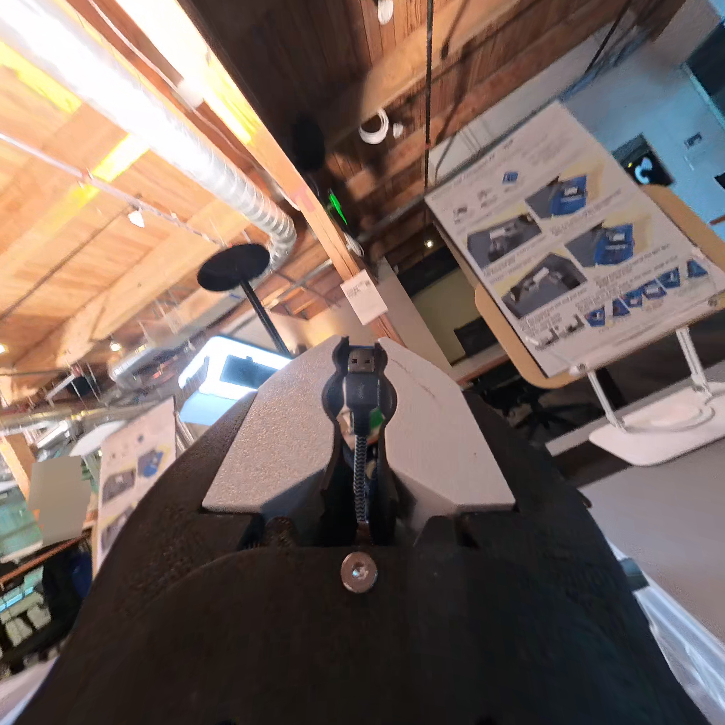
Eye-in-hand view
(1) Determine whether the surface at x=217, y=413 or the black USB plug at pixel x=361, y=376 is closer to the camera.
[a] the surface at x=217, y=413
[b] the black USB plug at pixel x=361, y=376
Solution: [b]
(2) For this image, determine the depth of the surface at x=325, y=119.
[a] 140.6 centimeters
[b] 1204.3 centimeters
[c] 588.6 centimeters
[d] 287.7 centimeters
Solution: [d]
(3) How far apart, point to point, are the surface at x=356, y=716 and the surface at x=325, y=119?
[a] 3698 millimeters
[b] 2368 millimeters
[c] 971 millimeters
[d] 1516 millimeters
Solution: [a]
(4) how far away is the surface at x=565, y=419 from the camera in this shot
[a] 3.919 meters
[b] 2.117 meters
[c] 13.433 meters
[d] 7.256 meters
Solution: [b]
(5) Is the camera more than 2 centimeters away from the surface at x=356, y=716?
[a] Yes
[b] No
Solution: [a]
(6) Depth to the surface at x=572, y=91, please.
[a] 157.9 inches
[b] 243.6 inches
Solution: [a]
